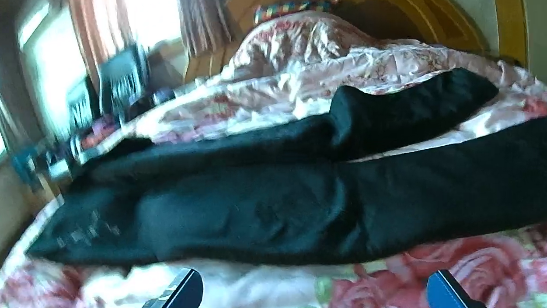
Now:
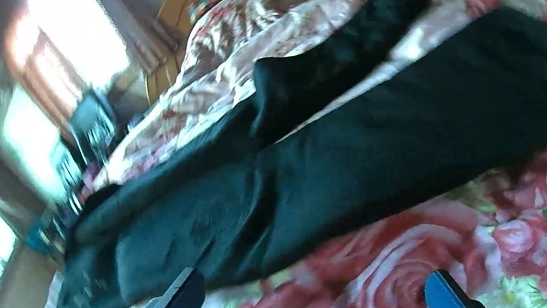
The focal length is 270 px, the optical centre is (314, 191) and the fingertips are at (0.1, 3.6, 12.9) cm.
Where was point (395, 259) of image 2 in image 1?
[471, 266]
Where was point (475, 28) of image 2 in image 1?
[530, 126]
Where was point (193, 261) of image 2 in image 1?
[264, 237]
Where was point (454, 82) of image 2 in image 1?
[511, 160]
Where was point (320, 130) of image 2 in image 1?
[400, 166]
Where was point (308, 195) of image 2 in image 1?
[396, 211]
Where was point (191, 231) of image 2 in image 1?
[256, 211]
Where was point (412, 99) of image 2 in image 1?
[477, 164]
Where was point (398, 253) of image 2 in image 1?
[474, 262]
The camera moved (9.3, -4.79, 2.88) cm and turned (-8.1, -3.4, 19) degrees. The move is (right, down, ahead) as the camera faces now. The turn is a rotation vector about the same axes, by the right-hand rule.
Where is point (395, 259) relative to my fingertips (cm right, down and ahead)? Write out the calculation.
Match in image 1: (471, 266)
Lens distortion: too large to triangulate
Depth by eye ~ 14.6 cm
Right of the camera ~ 4.6 cm
Down from the camera ~ 3.9 cm
Offset = (right, down, depth) - fingertips = (4.6, 3.9, 14.6) - (0.1, 3.6, 12.9) = (4.5, 0.3, 1.7) cm
If I closed now, would that point be between the fingertips? no
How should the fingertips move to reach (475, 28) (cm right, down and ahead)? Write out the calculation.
Match in image 1: (530, 126)
Lens distortion: too large to triangulate
Depth by eye ~ 18.2 cm
Right of the camera ~ 15.0 cm
Down from the camera ~ -15.1 cm
Offset = (right, down, depth) - fingertips = (15.0, -15.1, 18.2) - (0.1, 3.6, 12.9) = (14.9, -18.7, 5.3) cm
If I closed now, would that point be between the fingertips? no
